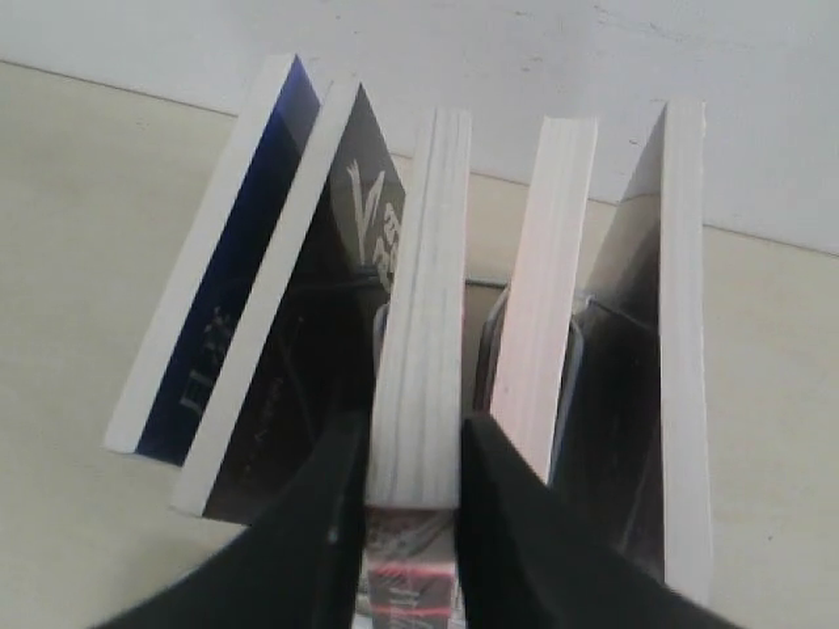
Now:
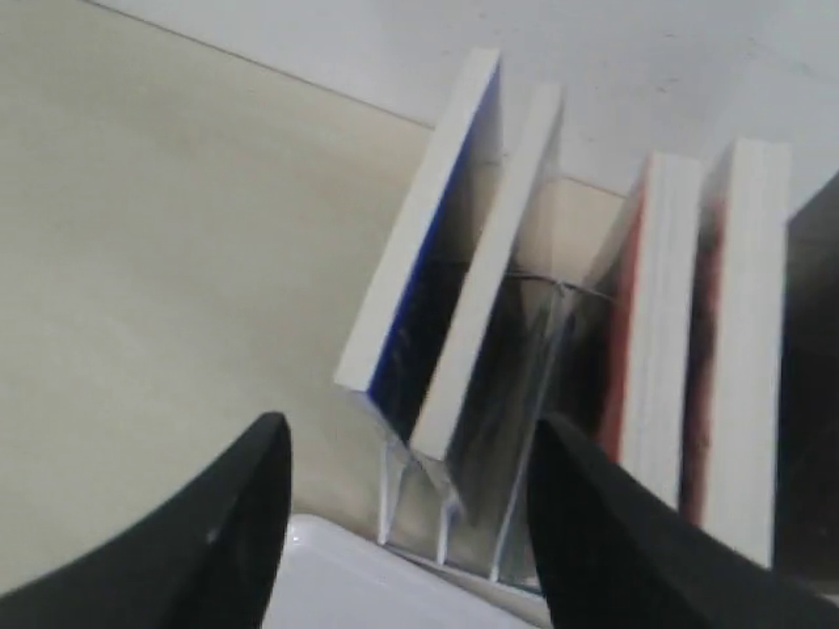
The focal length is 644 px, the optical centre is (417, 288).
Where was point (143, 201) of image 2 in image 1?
[29, 252]
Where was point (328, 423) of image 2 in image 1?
hidden
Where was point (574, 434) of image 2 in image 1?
on the gripper
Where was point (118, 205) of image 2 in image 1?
[4, 259]
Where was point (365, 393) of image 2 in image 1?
[137, 453]
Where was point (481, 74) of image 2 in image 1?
[276, 77]
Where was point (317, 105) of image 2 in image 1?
[205, 129]
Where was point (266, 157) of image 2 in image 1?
[155, 190]
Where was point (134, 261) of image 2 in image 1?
[22, 317]
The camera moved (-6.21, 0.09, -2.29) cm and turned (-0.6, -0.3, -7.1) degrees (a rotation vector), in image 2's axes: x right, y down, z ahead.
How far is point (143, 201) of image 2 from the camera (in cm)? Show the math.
Same point in image 1: (29, 252)
Lens distortion: small
With the camera's turn undone = (29, 252) rotated by (0.6, 0.3, 7.1) degrees = (41, 198)
Shift in x = 41 − 143 = -102 px
Pixels from centre = 41 − 417 = -376 px
Depth = (focal length × move right − pixels from centre × move ahead) / shift = (644 × (-6.21) − (-376) × (-2.29)) / (-102) = (-3999.24 − 861.04) / (-102) = -4860.28 / (-102) = 47.6 cm
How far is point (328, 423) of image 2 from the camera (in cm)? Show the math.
Same point in image 1: hidden, so can't triangulate
Estimated depth ≈ 40.3 cm
